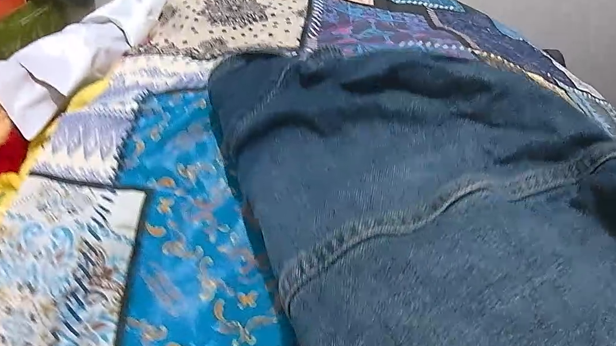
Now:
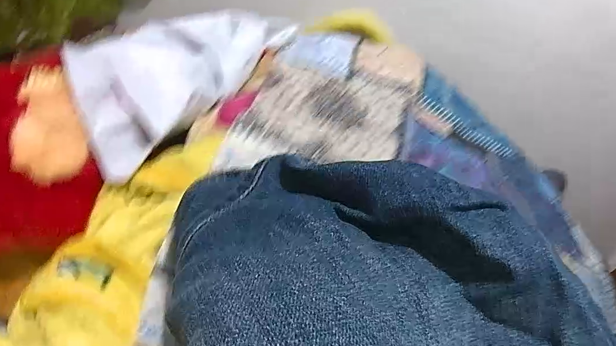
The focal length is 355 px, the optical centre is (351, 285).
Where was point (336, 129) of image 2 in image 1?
[235, 25]
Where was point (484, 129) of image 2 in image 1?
out of view
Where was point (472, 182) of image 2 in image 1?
[406, 32]
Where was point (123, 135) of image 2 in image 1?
[40, 104]
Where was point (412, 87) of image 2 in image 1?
out of view
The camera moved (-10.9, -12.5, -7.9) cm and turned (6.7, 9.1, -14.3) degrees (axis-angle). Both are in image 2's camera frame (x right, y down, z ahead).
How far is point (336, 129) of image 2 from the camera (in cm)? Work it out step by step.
Match in image 1: (235, 25)
Lens distortion: too large to triangulate
Estimated depth ≈ 46.5 cm
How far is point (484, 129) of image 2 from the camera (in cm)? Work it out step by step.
Match in image 1: out of view, so can't triangulate
Estimated depth ≈ 66.0 cm
